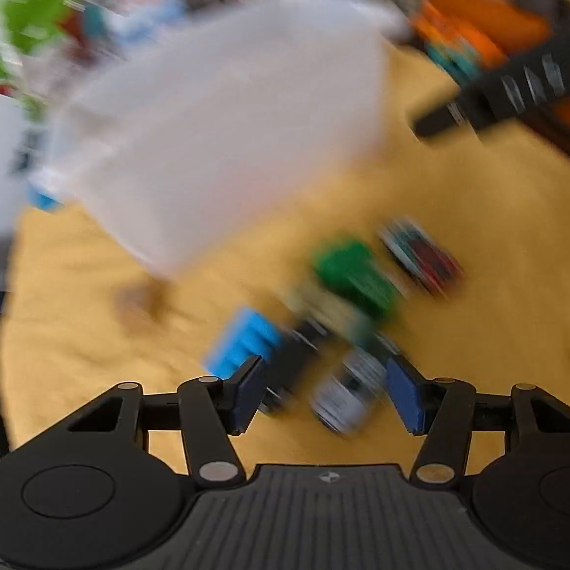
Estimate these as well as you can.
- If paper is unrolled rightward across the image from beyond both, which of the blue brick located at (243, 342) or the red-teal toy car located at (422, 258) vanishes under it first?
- The blue brick.
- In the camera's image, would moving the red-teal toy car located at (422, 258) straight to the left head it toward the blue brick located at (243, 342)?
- Yes.
